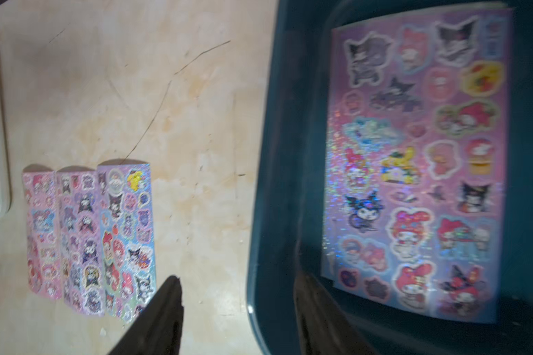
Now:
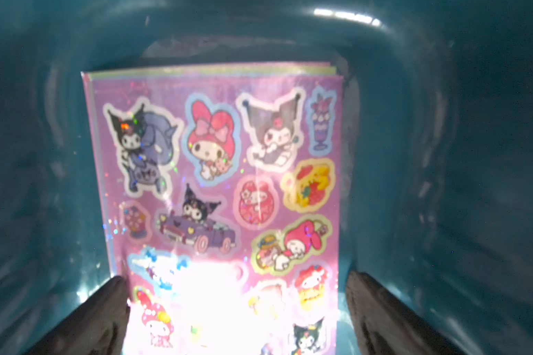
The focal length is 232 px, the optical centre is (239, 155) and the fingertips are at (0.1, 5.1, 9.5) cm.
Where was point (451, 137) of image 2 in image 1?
out of view
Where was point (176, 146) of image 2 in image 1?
[389, 54]
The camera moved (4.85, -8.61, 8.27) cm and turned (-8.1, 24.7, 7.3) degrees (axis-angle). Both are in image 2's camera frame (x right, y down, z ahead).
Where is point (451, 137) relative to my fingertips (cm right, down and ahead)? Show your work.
Same point in image 1: out of view, so can't triangulate
Estimated depth ≈ 7.6 cm
Right of the camera = (x - centre x) * depth / focal length = (451 - 239) * 7.6 / 232 = 6.9 cm
Down from the camera = (y - centre y) * depth / focal length = (137 - 155) * 7.6 / 232 = -0.6 cm
Offset = (right, down, depth) - fingertips = (6.9, -0.6, 7.6) - (0.1, 5.1, 9.5) = (6.8, -5.7, -1.9) cm
Between the fingers? no
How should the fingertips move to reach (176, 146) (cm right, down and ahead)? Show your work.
Same point in image 1: (389, 54)
Lens distortion: small, but non-square pixels can throw off triangulation
Estimated depth ≈ 7.7 cm
Right of the camera = (x - centre x) * depth / focal length = (176 - 239) * 7.7 / 232 = -2.1 cm
Down from the camera = (y - centre y) * depth / focal length = (146 - 155) * 7.7 / 232 = -0.3 cm
Offset = (right, down, depth) - fingertips = (-2.1, -0.3, 7.7) - (0.1, 5.1, 9.5) = (-2.2, -5.4, -1.8) cm
Between the fingers? no
